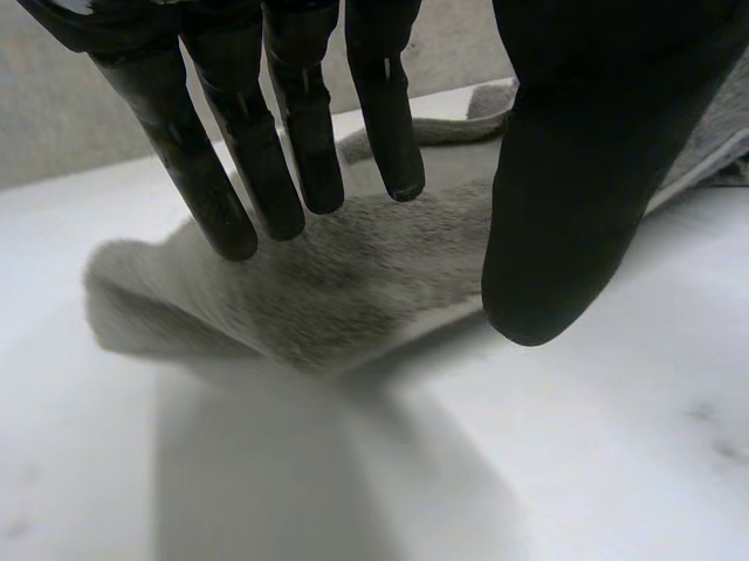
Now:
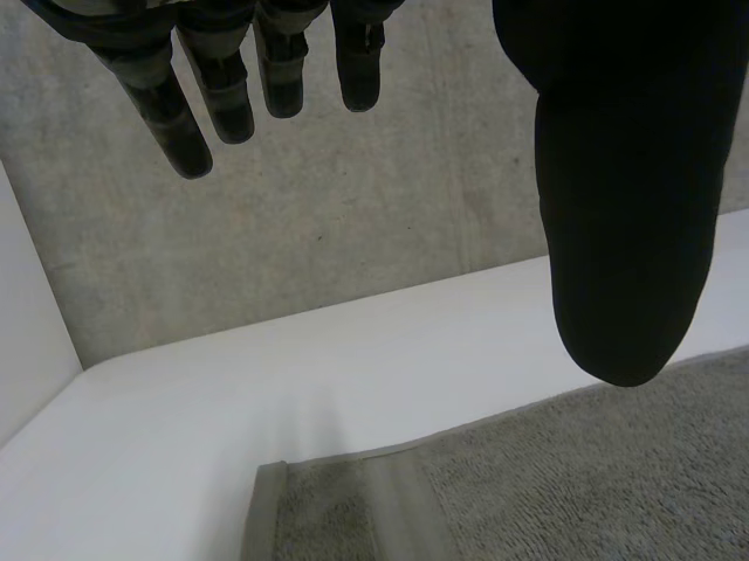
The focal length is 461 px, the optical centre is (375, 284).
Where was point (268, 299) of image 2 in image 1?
[75, 150]
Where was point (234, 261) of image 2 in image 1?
[22, 103]
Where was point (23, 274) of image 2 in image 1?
out of view
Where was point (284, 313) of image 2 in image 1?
[97, 166]
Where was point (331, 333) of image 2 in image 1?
[144, 181]
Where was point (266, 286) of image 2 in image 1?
[69, 135]
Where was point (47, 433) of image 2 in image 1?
out of view
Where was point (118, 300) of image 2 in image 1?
out of view
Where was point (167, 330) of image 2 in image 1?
out of view
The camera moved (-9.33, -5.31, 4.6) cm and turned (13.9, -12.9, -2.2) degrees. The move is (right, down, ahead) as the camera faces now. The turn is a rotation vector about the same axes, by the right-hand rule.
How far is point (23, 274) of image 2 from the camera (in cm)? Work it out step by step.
Same point in image 1: out of view, so can't triangulate
Estimated depth ~ 55.3 cm
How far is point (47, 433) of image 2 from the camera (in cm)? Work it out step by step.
Same point in image 1: out of view, so can't triangulate
Estimated depth ~ 45.7 cm
